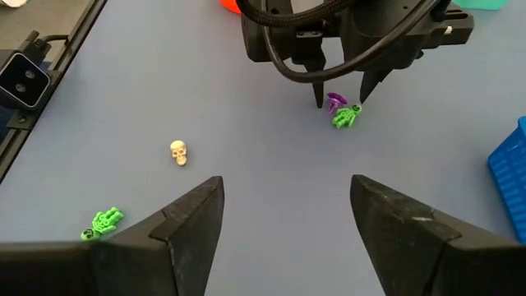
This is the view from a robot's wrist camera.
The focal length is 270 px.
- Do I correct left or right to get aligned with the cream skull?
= left
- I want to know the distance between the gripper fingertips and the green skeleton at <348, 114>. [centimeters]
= 19.2
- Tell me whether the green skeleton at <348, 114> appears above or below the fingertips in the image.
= above
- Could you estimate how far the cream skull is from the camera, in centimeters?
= 25.7
